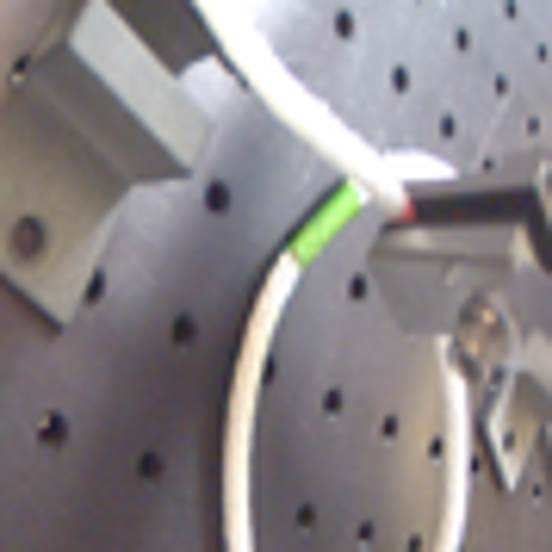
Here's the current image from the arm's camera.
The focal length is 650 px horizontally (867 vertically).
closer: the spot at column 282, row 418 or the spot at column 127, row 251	the spot at column 127, row 251
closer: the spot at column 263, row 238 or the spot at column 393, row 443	the spot at column 263, row 238
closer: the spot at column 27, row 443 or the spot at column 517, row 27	the spot at column 27, row 443
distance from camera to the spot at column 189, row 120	0.109 meters
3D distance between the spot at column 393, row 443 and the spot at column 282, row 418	0.042 meters
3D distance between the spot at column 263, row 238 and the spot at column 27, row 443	0.065 meters
